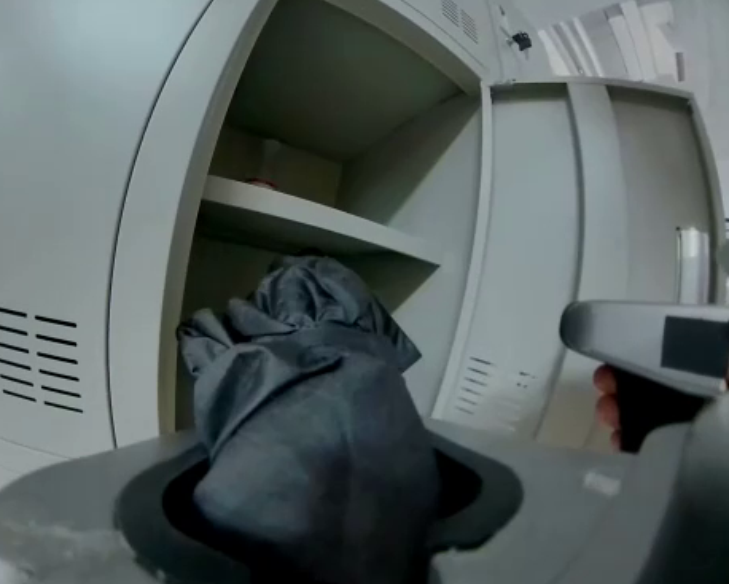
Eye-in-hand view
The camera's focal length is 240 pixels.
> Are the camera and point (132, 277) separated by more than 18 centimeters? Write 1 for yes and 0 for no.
0
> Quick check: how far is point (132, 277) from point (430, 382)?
Approx. 28.1 centimeters.
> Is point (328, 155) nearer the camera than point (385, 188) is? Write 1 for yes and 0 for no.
0
